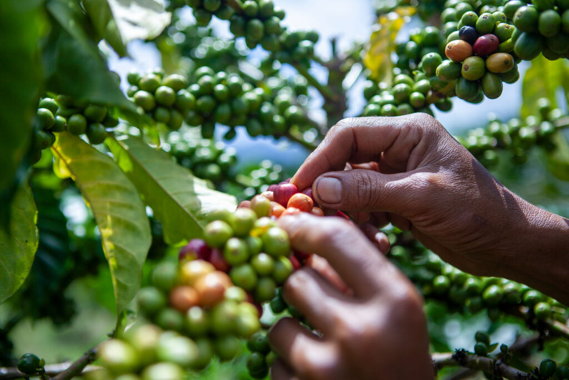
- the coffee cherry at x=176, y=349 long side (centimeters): 1.5
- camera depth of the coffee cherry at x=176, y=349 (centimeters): 19.0
